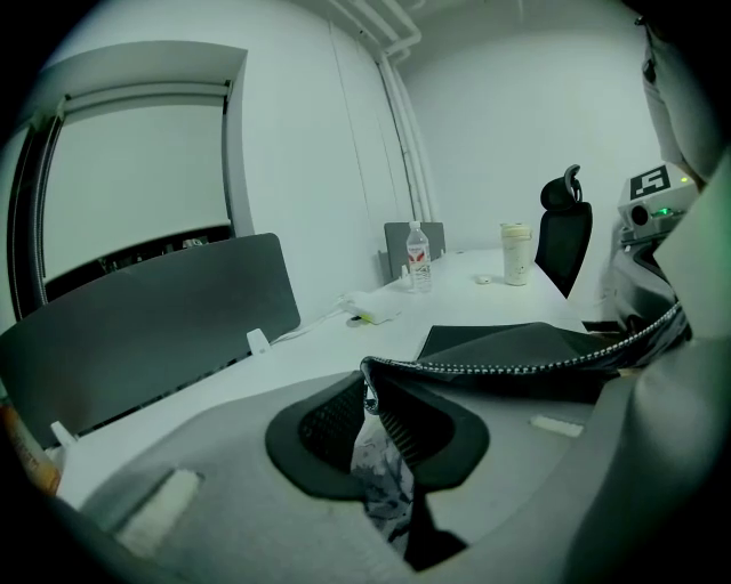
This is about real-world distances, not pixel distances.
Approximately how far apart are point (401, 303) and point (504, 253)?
0.362 m

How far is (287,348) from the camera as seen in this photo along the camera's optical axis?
0.347 meters

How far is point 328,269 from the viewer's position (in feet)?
1.942

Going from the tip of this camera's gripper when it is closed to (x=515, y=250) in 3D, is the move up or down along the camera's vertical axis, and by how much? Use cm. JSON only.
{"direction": "up", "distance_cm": 16.4}

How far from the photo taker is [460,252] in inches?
48.37

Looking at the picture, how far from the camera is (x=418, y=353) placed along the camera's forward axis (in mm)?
267

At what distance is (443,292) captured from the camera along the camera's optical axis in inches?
20.21

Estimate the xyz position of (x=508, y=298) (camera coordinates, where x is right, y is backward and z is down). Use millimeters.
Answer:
(367, -373, 26)

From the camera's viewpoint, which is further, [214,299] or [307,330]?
[307,330]

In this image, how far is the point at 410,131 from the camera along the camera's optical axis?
0.989 meters

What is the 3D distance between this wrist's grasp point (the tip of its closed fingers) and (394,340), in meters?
0.217

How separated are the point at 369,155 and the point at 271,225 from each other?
2.227ft

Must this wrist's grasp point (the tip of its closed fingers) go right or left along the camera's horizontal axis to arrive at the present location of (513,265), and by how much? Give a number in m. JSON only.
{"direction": "right", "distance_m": 0.427}

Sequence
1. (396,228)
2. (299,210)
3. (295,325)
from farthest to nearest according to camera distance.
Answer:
(396,228)
(299,210)
(295,325)

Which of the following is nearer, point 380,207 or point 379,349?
point 379,349

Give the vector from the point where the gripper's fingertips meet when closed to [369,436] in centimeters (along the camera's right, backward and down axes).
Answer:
(-0.6, -3.4, 9.8)

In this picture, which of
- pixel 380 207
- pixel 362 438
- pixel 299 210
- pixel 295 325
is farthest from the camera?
pixel 380 207

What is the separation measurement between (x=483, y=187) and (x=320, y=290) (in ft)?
4.401

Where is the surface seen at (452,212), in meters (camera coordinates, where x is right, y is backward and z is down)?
(0.669, -1.205, -0.594)

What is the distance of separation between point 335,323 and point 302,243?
0.874ft

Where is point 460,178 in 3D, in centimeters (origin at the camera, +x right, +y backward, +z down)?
(71.3, -108.8, -84.0)

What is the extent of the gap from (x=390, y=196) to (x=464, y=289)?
0.695m

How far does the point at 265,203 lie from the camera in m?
0.400

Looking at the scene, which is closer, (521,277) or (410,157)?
(521,277)

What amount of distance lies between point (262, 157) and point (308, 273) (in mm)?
374

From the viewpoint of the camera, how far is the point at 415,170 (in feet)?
3.378

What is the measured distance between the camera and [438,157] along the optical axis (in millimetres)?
1120
